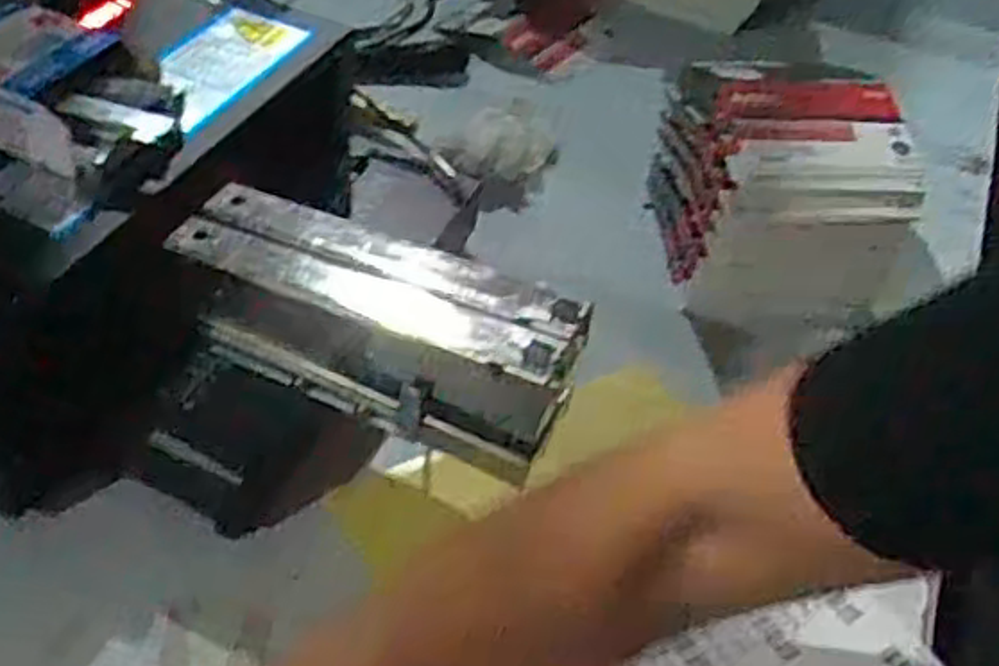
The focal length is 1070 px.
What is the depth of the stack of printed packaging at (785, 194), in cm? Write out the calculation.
Endpoints: (647, 193), (926, 193)
Physical size ≈ 16.5 cm
Size in pixels = 926 - 647 = 279 px
Depth = focal length × physical size / size in pixels = 1070 × 16.5 / 279 = 63.3 cm
